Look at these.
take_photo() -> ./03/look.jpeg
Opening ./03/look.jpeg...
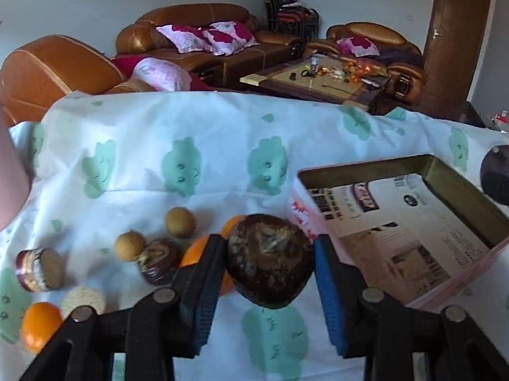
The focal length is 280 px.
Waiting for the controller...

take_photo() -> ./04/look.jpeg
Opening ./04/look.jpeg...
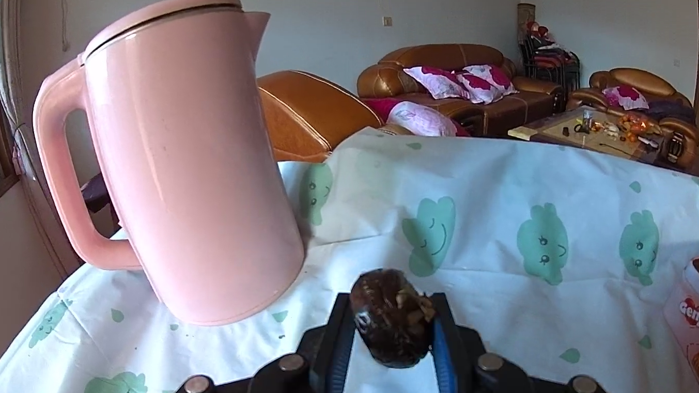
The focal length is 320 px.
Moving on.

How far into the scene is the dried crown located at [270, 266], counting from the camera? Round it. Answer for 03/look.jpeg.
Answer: ~4 inches
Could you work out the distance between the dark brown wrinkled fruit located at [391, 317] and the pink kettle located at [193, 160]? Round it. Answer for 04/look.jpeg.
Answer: ~6 inches
